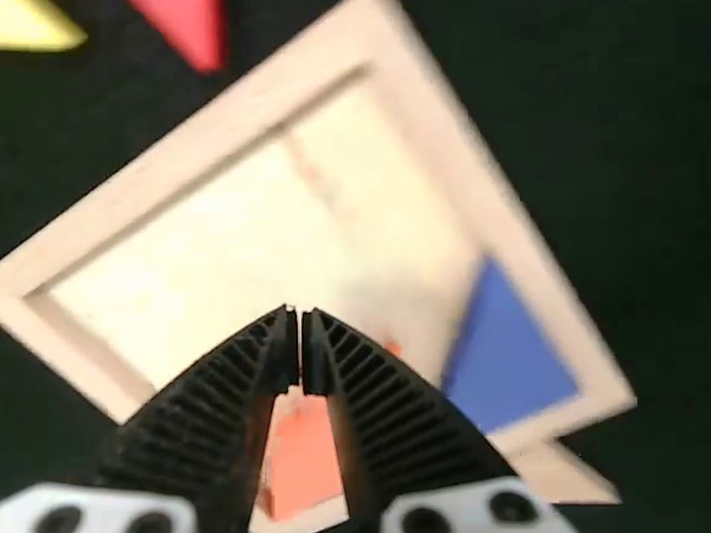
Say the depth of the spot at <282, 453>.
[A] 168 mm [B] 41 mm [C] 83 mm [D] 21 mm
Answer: [A]
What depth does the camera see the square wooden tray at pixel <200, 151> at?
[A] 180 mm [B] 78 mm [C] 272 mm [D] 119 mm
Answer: [D]
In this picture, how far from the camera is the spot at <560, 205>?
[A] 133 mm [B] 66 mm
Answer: [A]
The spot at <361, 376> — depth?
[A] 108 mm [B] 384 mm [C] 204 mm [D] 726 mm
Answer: [A]
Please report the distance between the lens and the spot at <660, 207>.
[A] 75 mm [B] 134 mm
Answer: [B]
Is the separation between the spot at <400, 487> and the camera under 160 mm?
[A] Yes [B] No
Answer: [A]
